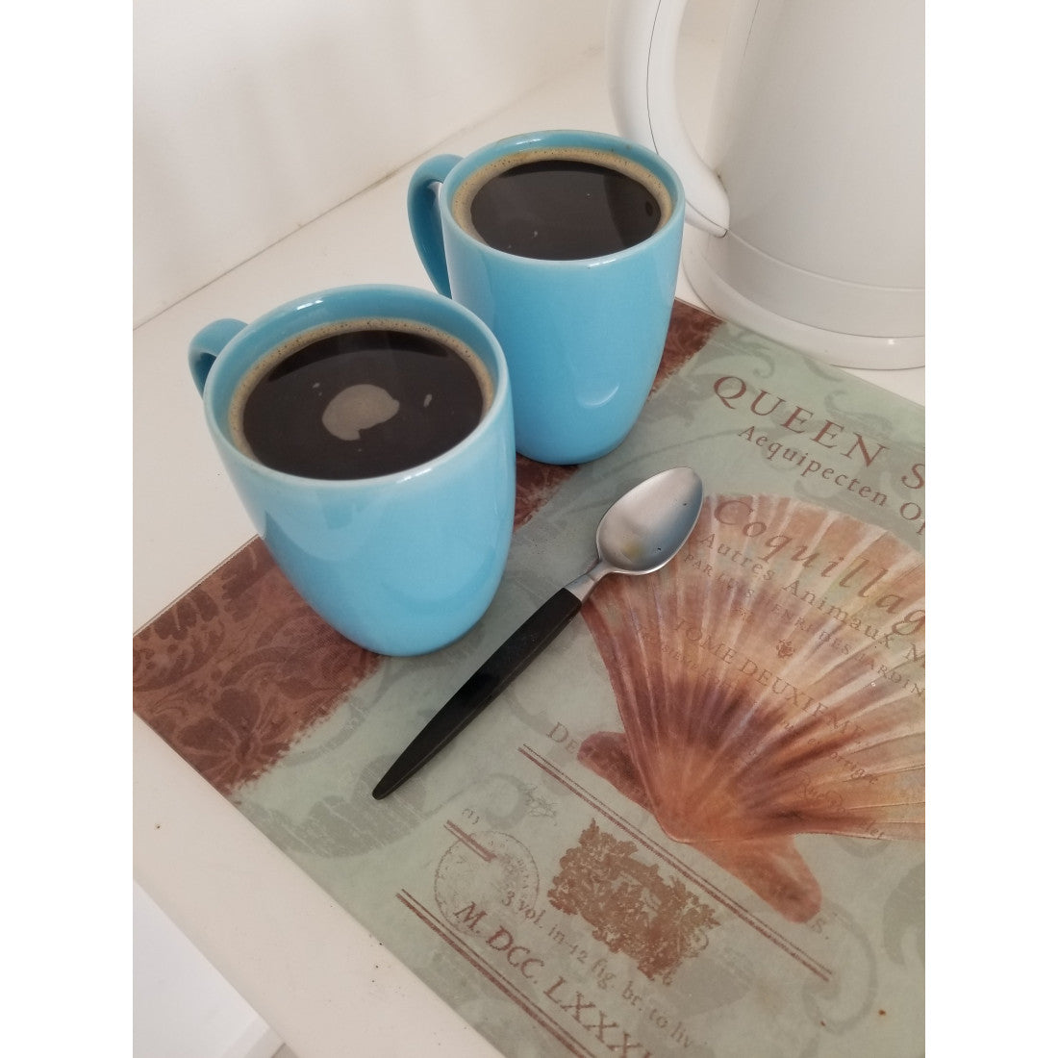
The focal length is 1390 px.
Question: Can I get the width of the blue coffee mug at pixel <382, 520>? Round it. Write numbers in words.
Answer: eight centimetres

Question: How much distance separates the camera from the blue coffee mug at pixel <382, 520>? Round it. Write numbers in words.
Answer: thirty-seven centimetres

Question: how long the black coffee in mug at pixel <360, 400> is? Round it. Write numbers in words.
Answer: eight centimetres

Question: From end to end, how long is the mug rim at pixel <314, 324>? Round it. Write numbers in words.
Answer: nine centimetres

